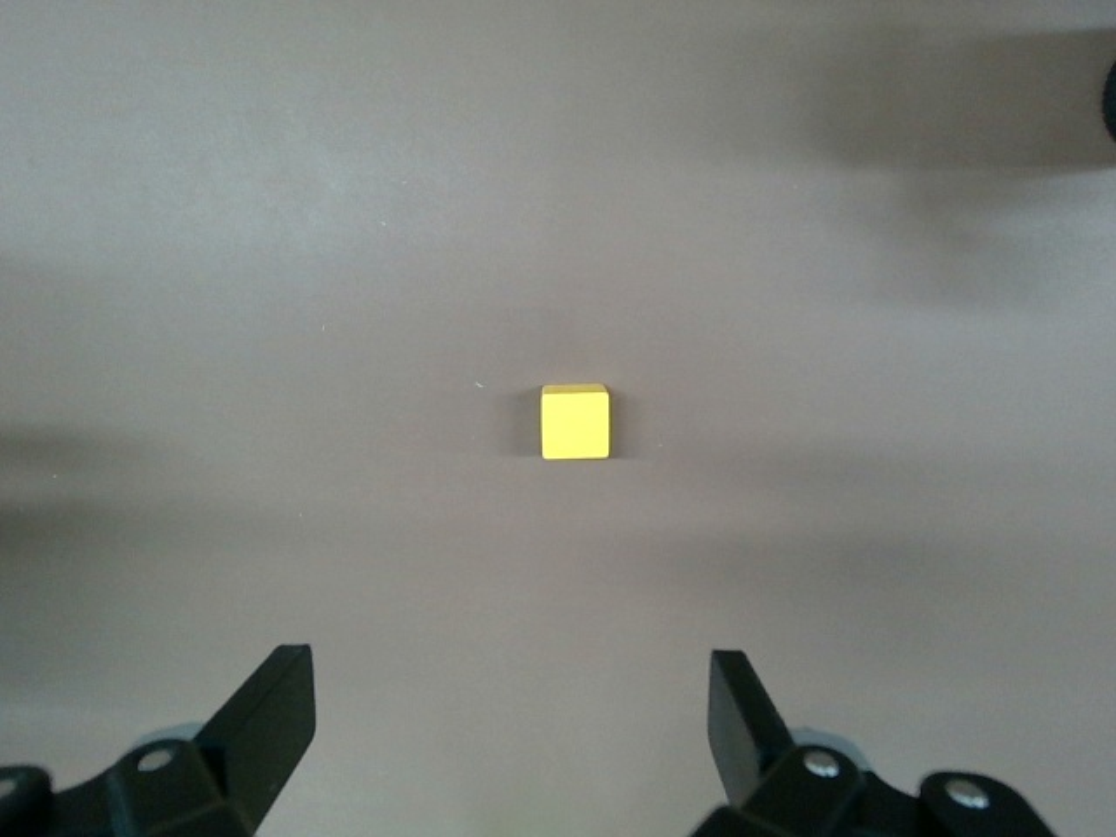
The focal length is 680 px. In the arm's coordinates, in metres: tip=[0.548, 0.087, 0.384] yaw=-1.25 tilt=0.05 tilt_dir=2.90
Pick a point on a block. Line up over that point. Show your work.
Block: at (576, 422)
Where the gripper would land: (556, 428)
Gap right in the picture ≈ 0.015 m
Gap up in the picture ≈ 0.003 m
Picture right, in the arm's axes = (cos(yaw), sin(yaw)) = (cos(-1.25), sin(-1.25)) = (0.315, -0.949)
Picture up, in the arm's axes = (-sin(yaw), cos(yaw)) = (0.949, 0.315)
Move = gap right * picture right + gap up * picture up = 0.015 * (0.315, -0.949) + 0.003 * (0.949, 0.315) = (0.008, -0.013) m
New position = tip + move = (0.548, 0.087) + (0.008, -0.013) = (0.556, 0.074) m
Distance to move = sqrt(0.008^2 + (-0.013)^2) = 0.015 m
Already lined up (within 0.02 m)? 0.015 < 0.02, so yes
